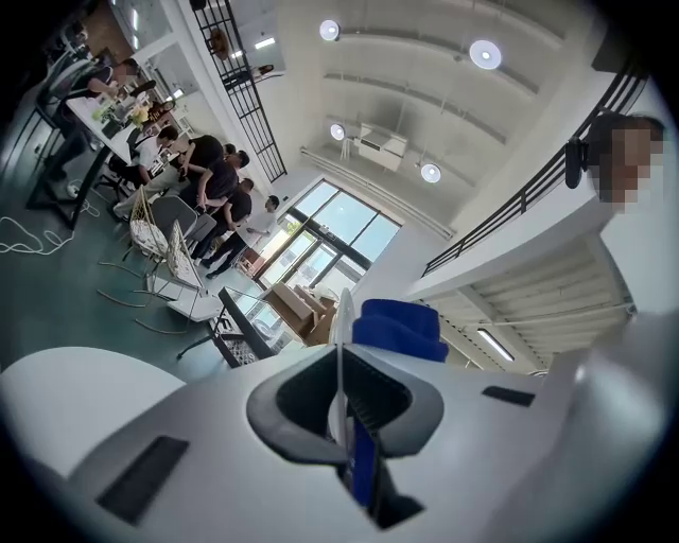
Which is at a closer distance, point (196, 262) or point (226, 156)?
point (226, 156)

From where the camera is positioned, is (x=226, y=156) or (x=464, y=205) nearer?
(x=226, y=156)

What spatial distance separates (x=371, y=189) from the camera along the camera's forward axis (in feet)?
15.736

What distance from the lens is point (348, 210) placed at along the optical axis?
5283 millimetres

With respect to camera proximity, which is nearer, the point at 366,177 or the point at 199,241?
the point at 199,241

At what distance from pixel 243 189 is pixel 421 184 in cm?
512.8

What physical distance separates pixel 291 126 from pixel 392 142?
3390 millimetres

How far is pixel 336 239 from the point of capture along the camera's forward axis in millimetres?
4922

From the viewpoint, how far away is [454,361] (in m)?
3.548

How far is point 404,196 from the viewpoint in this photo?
4596 mm

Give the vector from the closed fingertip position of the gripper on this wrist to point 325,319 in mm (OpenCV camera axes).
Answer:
(-225, 834, 2592)

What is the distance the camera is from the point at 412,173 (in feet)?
14.797

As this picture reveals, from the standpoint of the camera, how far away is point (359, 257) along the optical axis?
185.16 inches

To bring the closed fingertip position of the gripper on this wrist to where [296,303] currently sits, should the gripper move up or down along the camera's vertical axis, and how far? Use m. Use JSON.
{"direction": "down", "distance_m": 0.515}

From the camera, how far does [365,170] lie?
5.031m

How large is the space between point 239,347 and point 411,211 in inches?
199.84

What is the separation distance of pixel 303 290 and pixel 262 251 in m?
2.688

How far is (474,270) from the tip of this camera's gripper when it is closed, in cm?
211.9

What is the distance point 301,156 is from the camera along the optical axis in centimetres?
548.2

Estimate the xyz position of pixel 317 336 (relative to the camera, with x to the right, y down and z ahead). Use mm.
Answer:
(-341, 1165, 2607)

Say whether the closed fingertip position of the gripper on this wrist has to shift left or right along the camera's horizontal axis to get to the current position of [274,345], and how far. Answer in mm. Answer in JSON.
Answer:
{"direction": "left", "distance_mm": 355}

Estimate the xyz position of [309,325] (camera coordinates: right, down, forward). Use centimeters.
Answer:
(-49.2, 97.8, 266.9)

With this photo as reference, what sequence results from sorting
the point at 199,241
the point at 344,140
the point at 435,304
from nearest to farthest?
the point at 199,241 → the point at 435,304 → the point at 344,140

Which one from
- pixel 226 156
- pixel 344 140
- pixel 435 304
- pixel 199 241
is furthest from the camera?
pixel 344 140

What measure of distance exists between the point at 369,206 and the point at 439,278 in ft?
12.246

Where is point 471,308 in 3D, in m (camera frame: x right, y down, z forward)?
(2.416, 0.712, 2.362)

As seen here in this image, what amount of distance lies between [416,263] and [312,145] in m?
5.829
